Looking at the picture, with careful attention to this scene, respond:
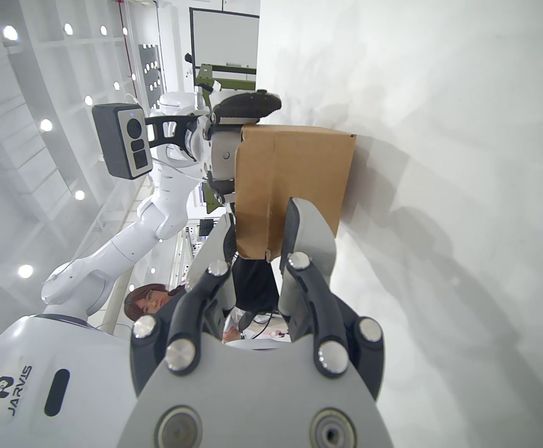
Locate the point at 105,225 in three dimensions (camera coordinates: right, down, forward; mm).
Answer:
(-4347, 281, 5391)

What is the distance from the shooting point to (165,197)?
0.466 meters

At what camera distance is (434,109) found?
0.096m

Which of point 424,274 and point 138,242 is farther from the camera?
point 138,242

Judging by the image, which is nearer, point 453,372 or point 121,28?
point 453,372

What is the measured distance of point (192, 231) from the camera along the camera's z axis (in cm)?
642.3

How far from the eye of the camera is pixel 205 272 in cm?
8.8

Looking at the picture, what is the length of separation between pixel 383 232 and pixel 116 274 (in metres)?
0.636

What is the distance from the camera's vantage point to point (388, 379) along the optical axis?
13.7 centimetres

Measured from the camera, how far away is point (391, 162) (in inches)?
4.97

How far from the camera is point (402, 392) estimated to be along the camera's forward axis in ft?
0.406

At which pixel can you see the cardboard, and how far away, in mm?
(292, 179), 134 mm

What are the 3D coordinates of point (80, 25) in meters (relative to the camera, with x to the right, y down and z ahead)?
(-4.014, -4.112, 3.868)

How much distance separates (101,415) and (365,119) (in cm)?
56.9

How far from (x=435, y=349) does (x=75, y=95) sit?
21.518 feet

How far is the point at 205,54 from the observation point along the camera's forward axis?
1.315 meters

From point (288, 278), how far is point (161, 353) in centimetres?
5.4
